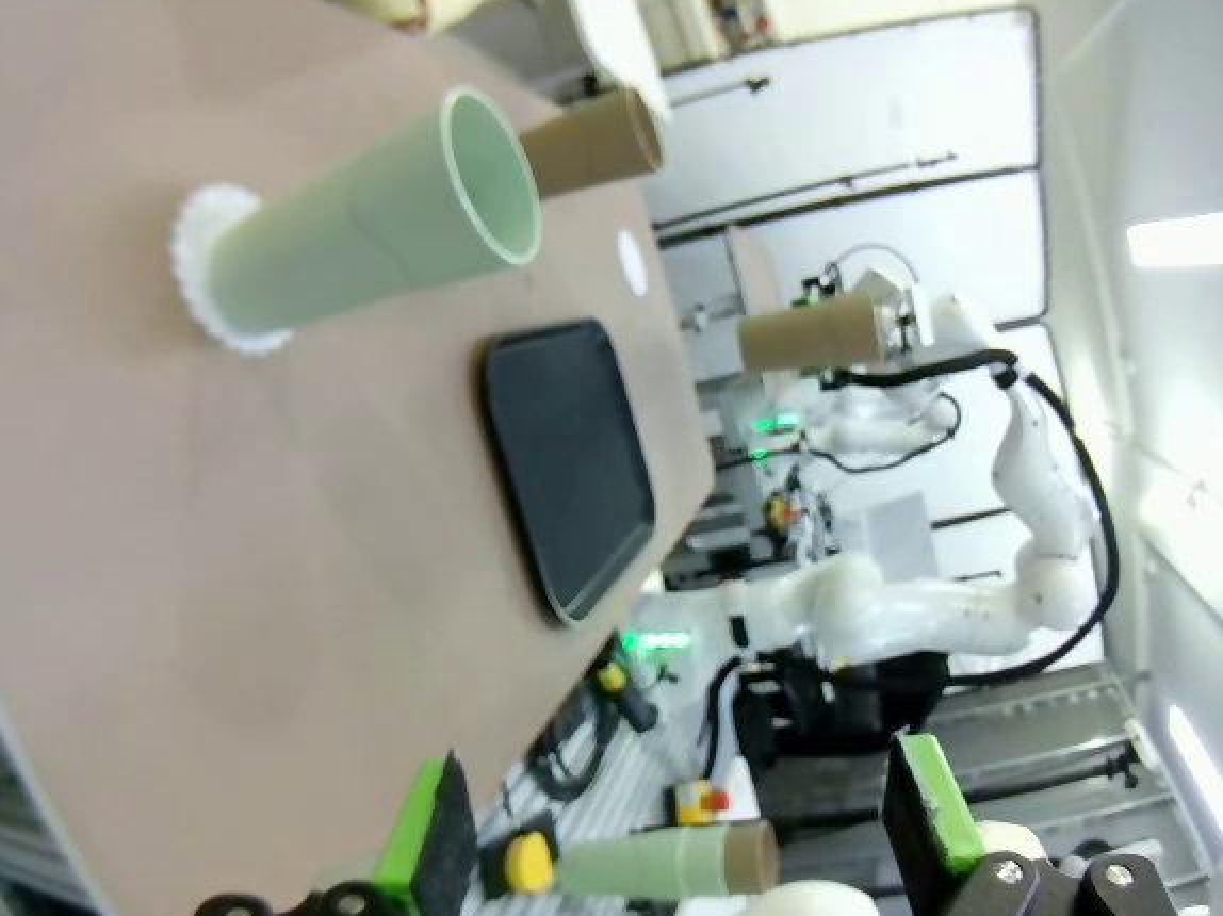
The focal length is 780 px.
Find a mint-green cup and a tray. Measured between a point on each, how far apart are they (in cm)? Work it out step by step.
Mint-green cup: at (371, 233), depth ≈ 31.9 cm
Tray: at (574, 465), depth ≈ 76.0 cm
Difference in the image plane ≈ 10.9 cm
Depth difference = 76.0 - 31.9 = 44.1 cm
Straight-line distance = √(difference in the image plane² + depth difference²) = √(10.9² + 44.1²) = 45.4 cm
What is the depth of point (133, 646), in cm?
28.6
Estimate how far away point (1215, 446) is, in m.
2.763
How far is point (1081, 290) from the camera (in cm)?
392.5
